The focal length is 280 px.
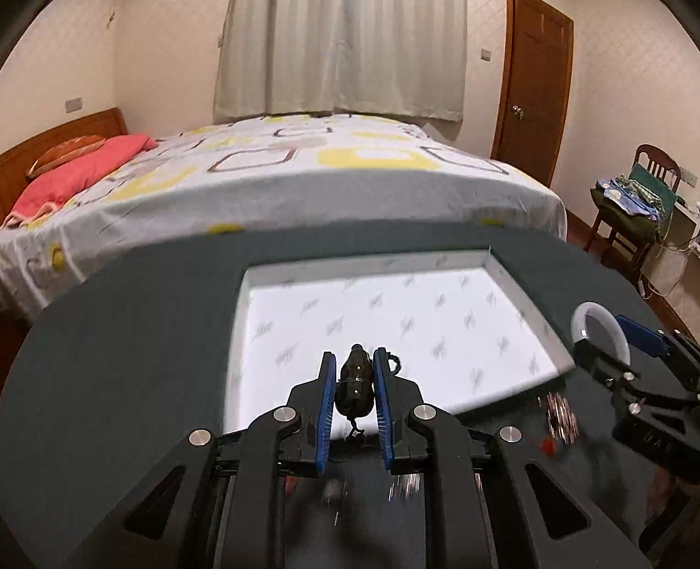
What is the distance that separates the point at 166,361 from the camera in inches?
9.42

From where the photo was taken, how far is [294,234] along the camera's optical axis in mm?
483

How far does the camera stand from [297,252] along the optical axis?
0.43 m

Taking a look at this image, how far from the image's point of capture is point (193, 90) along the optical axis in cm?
132.0

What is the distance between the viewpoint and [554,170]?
1.96 m

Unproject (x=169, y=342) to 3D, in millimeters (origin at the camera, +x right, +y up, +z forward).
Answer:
(-202, -64, 260)

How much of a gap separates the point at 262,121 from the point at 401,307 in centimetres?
151.5

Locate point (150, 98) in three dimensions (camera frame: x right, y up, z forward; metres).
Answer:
(-1.408, 1.310, 1.251)

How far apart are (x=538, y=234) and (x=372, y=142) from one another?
0.53 metres

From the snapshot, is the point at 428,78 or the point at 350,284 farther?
the point at 428,78

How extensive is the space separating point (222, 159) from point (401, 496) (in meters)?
0.81

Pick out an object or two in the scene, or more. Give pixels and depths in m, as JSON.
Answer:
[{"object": "dark bead pendant", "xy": [354, 386], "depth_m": 0.112}, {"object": "white-lined green box", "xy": [387, 323], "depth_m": 0.288}]

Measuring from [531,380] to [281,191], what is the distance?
49.0cm

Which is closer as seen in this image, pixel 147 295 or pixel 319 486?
pixel 319 486

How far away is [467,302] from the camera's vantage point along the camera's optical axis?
0.32m

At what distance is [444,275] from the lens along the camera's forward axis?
355mm

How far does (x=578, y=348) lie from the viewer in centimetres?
13.1

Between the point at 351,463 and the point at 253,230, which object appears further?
the point at 253,230
